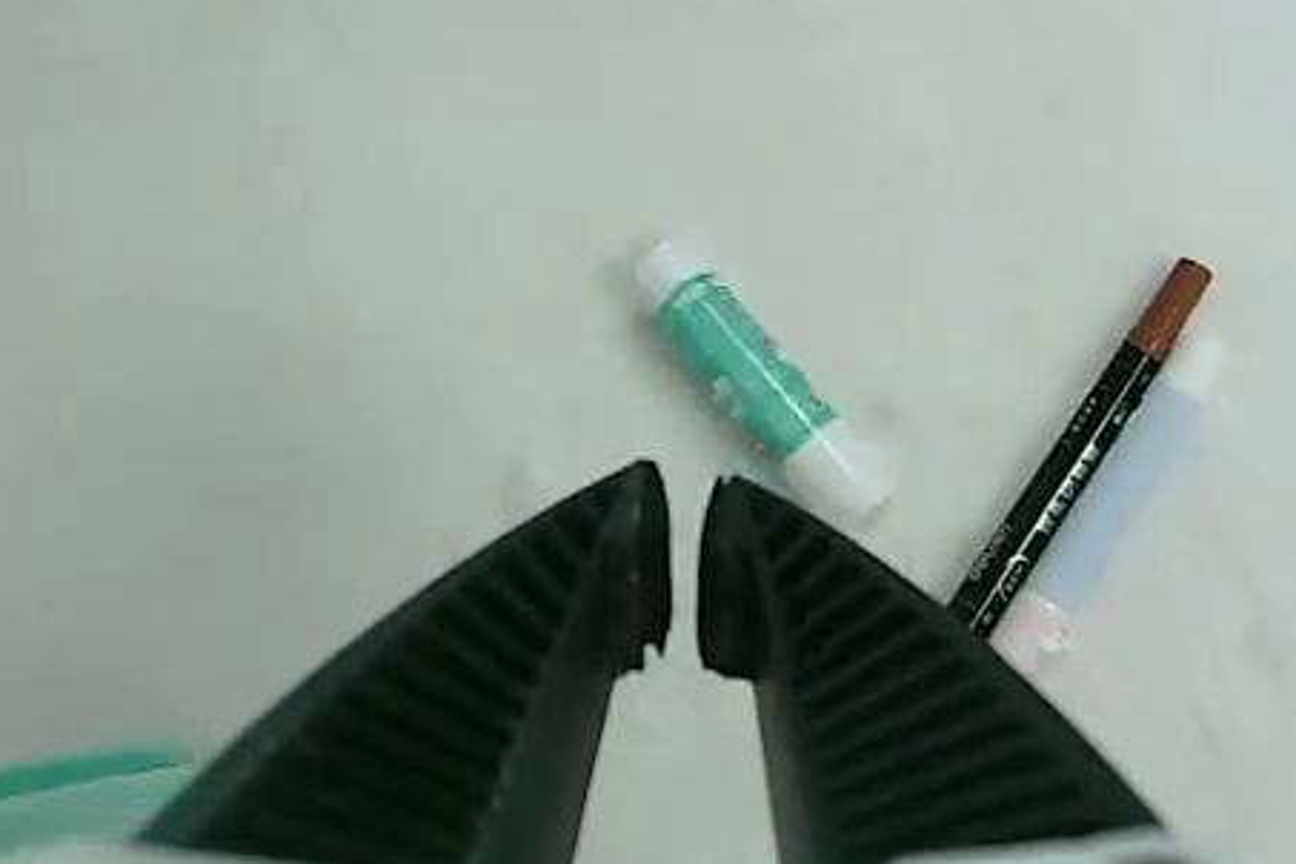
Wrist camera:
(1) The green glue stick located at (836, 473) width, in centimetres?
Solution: My estimate is 2.0 cm.
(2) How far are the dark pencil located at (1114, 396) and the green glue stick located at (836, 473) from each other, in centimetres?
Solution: My estimate is 6.7 cm.
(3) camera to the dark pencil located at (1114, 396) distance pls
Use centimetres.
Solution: Its depth is about 30.4 cm.
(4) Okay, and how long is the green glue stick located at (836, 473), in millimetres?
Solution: 86 mm end to end.
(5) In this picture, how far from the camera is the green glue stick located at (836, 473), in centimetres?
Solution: 30.9 cm or so.
